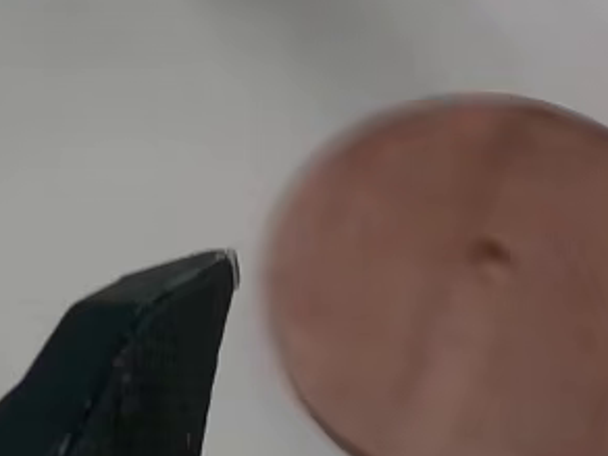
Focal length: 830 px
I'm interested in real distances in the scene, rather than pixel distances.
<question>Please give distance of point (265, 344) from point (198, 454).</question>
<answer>16.4 centimeters</answer>
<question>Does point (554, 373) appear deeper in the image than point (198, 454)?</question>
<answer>yes</answer>
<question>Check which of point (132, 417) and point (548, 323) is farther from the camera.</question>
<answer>point (548, 323)</answer>
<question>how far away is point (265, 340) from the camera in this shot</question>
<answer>25.7 centimeters</answer>
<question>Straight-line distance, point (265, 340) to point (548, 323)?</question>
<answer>8.6 centimeters</answer>
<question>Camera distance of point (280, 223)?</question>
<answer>26.8 centimeters</answer>
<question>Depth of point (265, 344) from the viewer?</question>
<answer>25.7 centimeters</answer>
